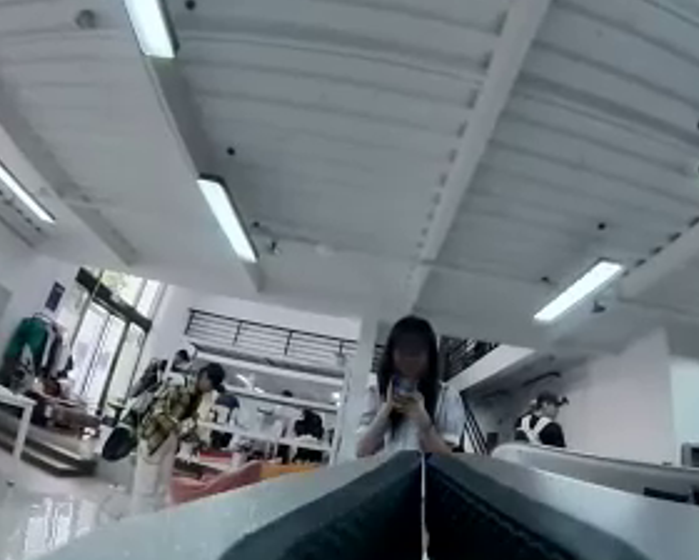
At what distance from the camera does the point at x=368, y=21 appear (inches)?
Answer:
roughly 66.3 inches
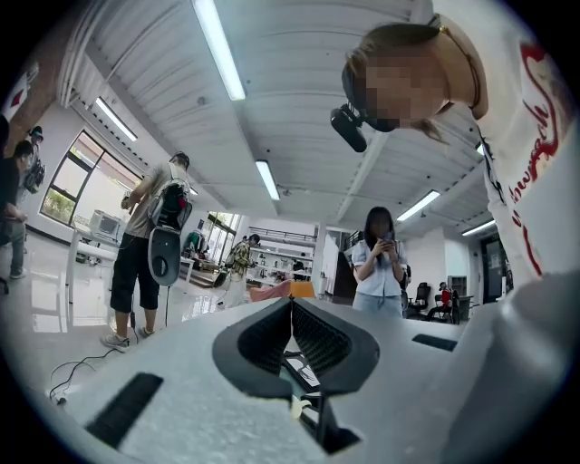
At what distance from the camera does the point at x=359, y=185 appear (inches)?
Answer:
roughly 93.2 inches
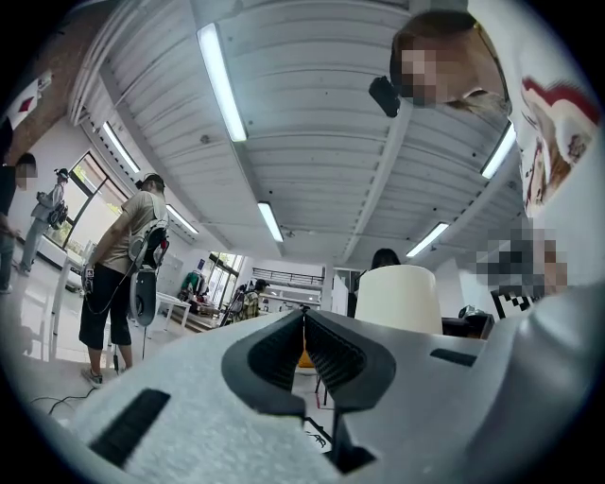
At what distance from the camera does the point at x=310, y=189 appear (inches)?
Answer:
roughly 88.7 inches
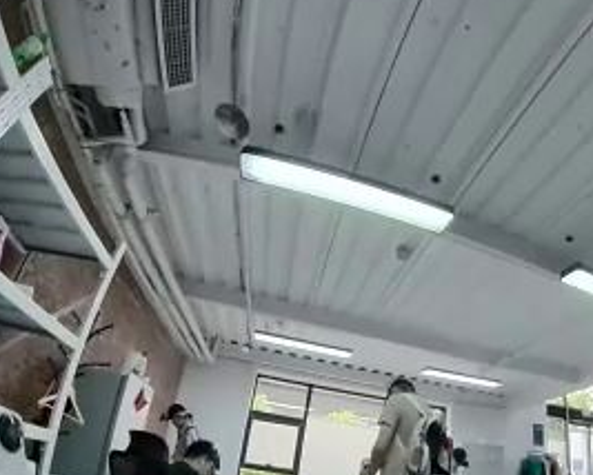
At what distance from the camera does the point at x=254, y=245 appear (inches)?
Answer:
roughly 126.5 inches
